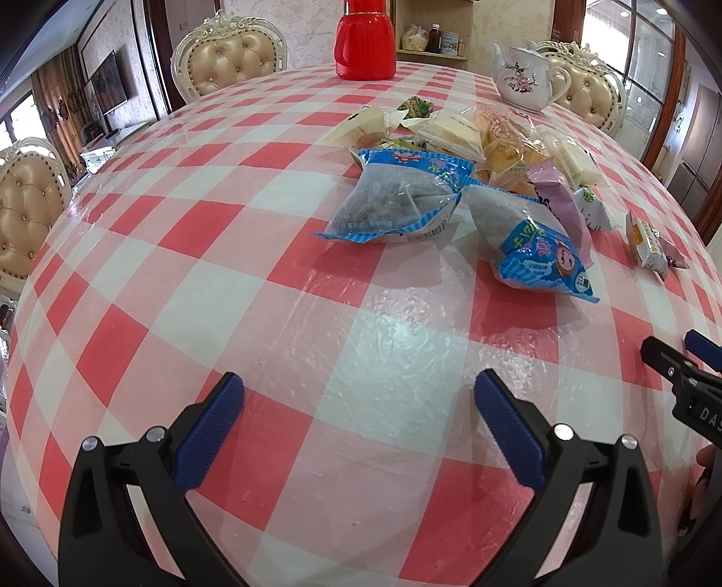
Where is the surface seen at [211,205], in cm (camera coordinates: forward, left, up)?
(19.6, 12.1, 7.5)

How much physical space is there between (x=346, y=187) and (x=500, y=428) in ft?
0.612

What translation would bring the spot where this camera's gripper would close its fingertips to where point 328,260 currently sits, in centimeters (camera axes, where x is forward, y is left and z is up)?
(2.6, 1.8, 5.6)

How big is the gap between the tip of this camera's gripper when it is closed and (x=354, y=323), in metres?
0.023

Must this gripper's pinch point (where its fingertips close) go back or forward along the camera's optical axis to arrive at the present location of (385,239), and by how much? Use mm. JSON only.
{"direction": "forward", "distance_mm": 24}

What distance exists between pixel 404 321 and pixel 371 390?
0.038m

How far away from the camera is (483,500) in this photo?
0.273 feet

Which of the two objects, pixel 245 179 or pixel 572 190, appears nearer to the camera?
pixel 572 190

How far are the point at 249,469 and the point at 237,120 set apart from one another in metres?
0.441

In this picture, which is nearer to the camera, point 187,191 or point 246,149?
point 187,191

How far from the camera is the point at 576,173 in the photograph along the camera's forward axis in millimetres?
156

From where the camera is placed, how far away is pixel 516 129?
17.9cm

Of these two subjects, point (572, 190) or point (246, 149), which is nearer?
point (572, 190)

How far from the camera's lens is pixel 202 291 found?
0.145 metres

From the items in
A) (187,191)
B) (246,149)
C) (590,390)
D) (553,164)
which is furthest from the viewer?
(246,149)

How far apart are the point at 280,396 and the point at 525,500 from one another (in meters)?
0.119

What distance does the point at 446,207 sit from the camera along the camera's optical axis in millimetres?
141

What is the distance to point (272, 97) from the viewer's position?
409mm

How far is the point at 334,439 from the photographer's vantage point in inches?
4.00

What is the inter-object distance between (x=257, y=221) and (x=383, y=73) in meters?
0.530

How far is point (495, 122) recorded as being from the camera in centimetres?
18.5

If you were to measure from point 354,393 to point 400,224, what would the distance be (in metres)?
0.086

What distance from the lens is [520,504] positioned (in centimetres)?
7.9

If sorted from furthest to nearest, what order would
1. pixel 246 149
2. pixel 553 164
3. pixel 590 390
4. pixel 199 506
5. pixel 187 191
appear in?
1. pixel 246 149
2. pixel 187 191
3. pixel 553 164
4. pixel 590 390
5. pixel 199 506

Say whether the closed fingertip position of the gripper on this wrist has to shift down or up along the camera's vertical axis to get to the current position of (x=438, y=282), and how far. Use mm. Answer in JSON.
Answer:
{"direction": "up", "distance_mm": 43}

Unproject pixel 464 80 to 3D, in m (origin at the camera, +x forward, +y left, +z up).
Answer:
(0.537, -0.278, 0.578)

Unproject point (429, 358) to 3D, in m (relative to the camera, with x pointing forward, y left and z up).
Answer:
(0.122, -0.031, -0.028)
